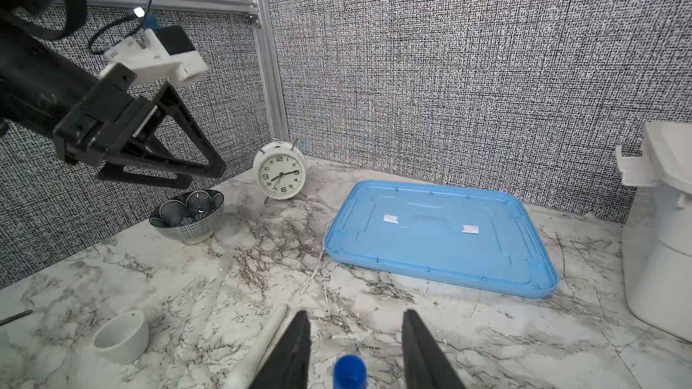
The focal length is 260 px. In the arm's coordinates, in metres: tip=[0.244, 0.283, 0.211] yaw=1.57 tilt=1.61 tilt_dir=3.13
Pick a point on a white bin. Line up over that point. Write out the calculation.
White bin: pixel (662, 270)
Going straight down, the gripper lands at: (359, 385)
Gap right in the picture ≈ 0.311 m
Gap up in the picture ≈ 0.135 m
Picture right, in the arm's axes = (cos(yaw), sin(yaw)) = (cos(1.57), sin(1.57)) = (0.001, 1.000)
Picture up, in the arm's axes = (-sin(yaw), cos(yaw)) = (-1.000, 0.001)
Move = gap right * picture right + gap up * picture up = 0.311 * (0.001, 1.000) + 0.135 * (-1.000, 0.001) = (-0.135, 0.311) m
Target = tip + move = (0.244, 0.283) + (-0.135, 0.311) = (0.109, 0.594) m
Length of the move = sqrt((-0.135)^2 + 0.311^2) = 0.339 m
Lined up already (within 0.02 m)? 0.339 >= 0.02, so no
